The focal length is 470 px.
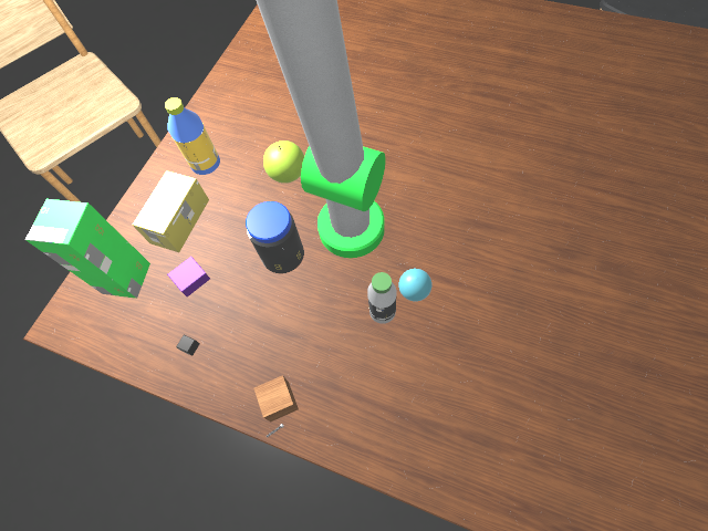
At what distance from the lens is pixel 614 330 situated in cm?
78.1

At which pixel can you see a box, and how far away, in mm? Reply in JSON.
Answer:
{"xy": [172, 211], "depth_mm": 857}

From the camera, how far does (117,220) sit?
94.5 cm

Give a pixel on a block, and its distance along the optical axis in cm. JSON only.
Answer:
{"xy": [188, 345], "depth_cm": 79.3}

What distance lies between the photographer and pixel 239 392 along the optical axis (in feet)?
2.551

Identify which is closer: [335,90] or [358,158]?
[335,90]

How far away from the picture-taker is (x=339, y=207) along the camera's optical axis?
0.767m

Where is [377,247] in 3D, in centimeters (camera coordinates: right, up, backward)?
(4.5, 3.4, -87.9)

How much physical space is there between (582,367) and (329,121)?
1.830ft

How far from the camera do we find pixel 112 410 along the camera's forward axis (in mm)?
1669

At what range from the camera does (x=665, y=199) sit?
88.3 cm

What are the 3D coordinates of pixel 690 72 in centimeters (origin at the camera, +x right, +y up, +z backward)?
(72.8, 41.7, -101.6)

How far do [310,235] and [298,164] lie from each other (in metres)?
0.140

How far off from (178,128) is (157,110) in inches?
64.93

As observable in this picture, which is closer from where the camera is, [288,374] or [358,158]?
[358,158]

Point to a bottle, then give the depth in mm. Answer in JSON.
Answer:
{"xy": [191, 137], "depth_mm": 887}

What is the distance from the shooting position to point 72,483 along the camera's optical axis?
5.153ft

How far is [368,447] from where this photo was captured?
2.383 feet

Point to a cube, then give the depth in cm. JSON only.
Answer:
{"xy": [276, 398], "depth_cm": 72.1}

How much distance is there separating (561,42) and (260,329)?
93.1cm

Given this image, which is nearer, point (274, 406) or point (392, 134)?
point (274, 406)
